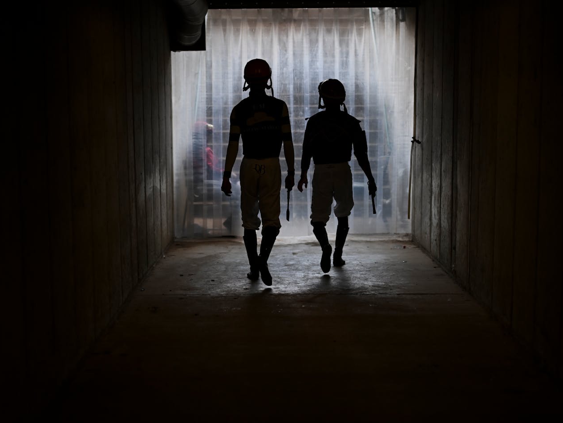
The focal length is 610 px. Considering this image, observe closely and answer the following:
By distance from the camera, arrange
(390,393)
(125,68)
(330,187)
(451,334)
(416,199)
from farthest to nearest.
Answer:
(416,199) > (330,187) > (125,68) > (451,334) > (390,393)

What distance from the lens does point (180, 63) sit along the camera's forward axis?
638 centimetres

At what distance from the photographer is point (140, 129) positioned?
4525 mm

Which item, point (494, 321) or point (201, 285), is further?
point (201, 285)

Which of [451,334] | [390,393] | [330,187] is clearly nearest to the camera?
[390,393]

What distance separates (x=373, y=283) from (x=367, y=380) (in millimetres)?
1864

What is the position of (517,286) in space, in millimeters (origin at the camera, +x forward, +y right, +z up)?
(3088, 1204, -384)

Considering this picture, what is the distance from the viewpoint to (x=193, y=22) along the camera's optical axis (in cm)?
561

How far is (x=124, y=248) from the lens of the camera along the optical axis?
3.87 m

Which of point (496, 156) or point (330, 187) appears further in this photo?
point (330, 187)

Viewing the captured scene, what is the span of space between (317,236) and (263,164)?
0.87 meters

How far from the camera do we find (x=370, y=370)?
9.22 feet

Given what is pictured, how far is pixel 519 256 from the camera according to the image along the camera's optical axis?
120 inches

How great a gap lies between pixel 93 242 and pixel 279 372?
1.15 m

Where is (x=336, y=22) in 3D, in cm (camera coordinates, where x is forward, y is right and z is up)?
(641, 58, 199)

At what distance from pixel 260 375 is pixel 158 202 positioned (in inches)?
115

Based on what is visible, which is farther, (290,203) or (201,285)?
(290,203)

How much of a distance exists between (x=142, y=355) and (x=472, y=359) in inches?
63.9

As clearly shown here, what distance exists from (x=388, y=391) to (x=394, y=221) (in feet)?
13.7

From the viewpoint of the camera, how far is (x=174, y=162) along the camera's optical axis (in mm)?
6459

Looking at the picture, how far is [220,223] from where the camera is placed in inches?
261

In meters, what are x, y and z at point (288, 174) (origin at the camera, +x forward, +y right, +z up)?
(4.41, 0.05, 0.27)

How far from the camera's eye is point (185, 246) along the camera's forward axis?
615 centimetres
